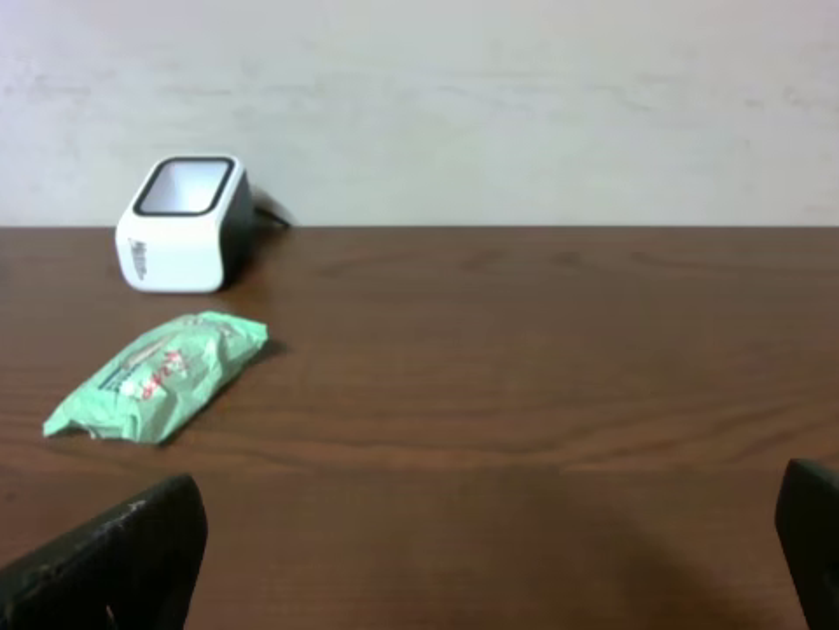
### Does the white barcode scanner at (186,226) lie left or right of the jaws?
Left, no doubt.

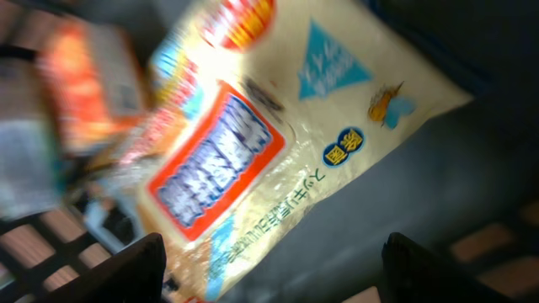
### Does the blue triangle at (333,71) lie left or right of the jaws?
Right, no doubt.

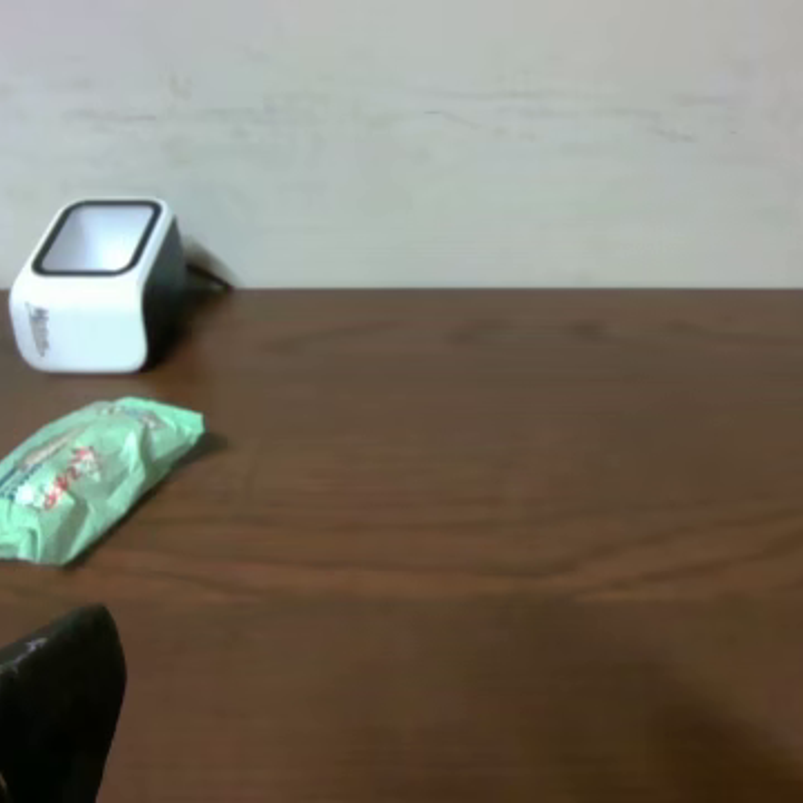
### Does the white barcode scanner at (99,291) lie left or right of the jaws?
Left, no doubt.

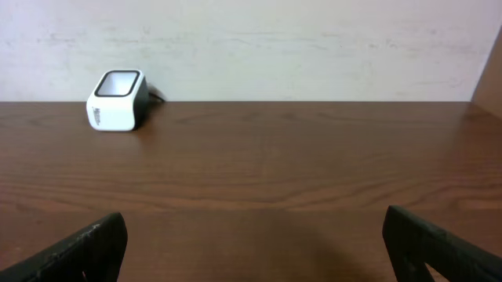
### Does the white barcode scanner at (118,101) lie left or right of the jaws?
Left, no doubt.

